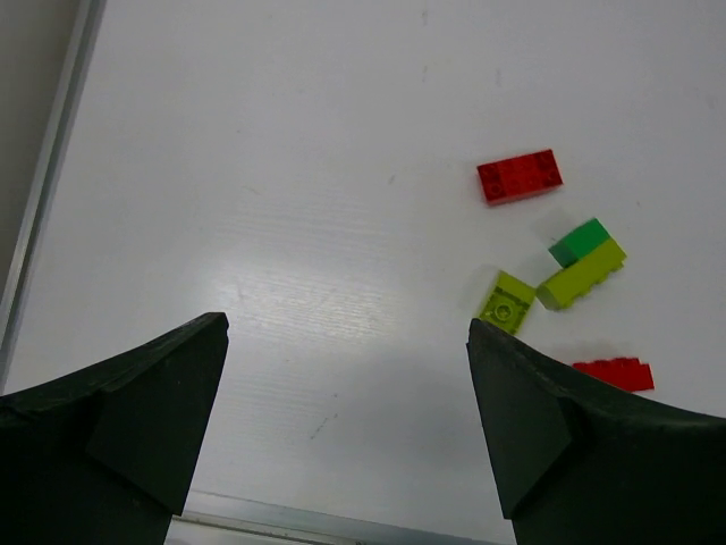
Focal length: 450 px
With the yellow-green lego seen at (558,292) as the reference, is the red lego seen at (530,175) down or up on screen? Up.
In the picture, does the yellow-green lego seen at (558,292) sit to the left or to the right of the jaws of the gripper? Right.
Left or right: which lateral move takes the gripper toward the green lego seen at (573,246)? Right.
